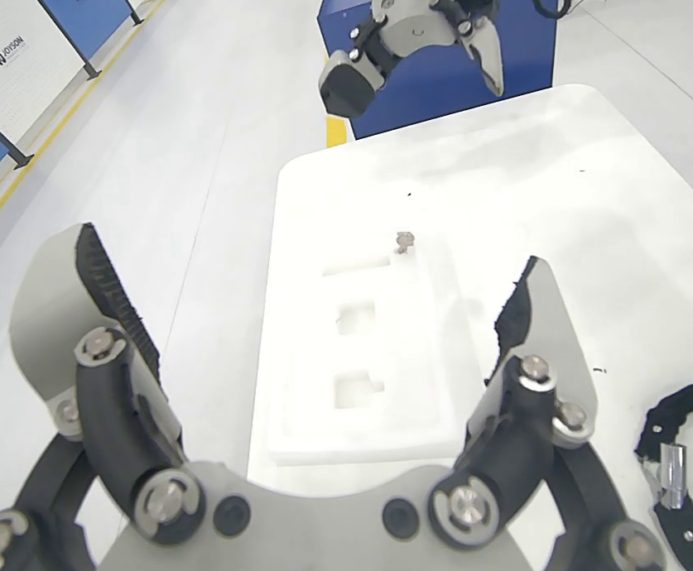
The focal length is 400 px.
What depth does the camera see the point at (297, 347) at? Tell me briefly. Answer: Approximately 502mm.
Depth estimate for the point at (636, 26), please. Tell me briefly. Answer: 1756mm or so.
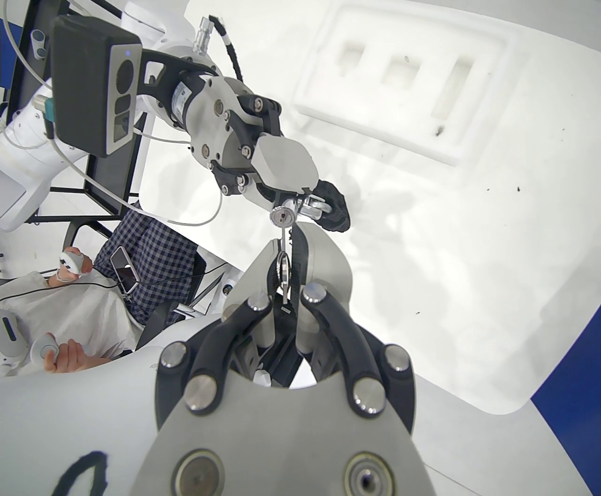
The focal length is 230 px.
What depth does the camera see the point at (69, 216) at? Tell me briefly. Answer: Approximately 812mm.
Depth estimate for the point at (139, 124), please. Tell me briefly. Answer: 894mm or so.
